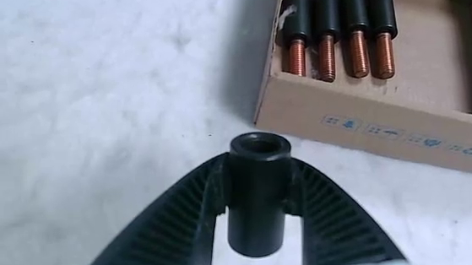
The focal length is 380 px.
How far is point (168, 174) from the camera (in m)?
0.191
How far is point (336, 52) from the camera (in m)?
0.244
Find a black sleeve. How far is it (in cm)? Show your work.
Location: (257, 202)
Edges: (230, 195), (290, 195)
Size in the image = 290 - 230 = 60 px
Physical size ≈ 2.0 cm
Depth = focal length * physical size / size in the image = 380 * 2.0 / 60 = 12.7 cm
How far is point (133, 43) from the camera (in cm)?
22.8
